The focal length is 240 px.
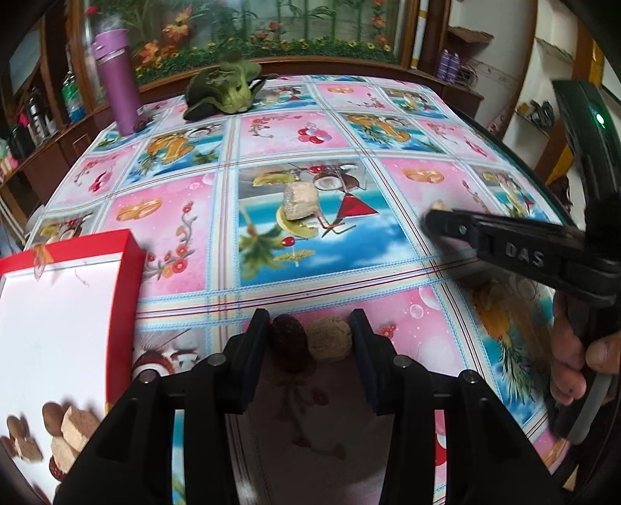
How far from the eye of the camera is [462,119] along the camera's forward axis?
39.3 cm

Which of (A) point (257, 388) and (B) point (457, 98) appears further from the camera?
(B) point (457, 98)

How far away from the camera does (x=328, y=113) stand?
30.9cm

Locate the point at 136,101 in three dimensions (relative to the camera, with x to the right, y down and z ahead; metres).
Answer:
(-0.303, -0.271, 0.270)

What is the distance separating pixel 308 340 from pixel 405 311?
0.207 feet

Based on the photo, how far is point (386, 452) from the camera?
3.30 inches

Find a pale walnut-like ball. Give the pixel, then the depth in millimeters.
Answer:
(330, 340), 106 millimeters

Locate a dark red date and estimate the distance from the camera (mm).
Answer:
[288,342], 106 mm

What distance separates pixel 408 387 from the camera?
2.46 inches

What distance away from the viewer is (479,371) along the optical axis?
0.106m

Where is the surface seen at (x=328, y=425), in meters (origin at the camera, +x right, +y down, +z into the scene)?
(0.010, 0.082, 0.094)

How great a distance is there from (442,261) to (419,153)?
164 mm

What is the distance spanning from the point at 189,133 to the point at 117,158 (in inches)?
4.83

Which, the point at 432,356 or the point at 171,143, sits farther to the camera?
the point at 171,143

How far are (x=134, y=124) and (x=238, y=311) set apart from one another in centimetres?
41.0

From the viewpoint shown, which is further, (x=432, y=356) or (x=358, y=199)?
(x=358, y=199)

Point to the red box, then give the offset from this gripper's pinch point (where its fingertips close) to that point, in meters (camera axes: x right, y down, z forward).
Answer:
(132, 272), offset (-0.114, -0.024, -0.006)

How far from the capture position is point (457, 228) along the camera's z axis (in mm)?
131

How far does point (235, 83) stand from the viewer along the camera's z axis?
0.263m

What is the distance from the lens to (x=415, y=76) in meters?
0.965
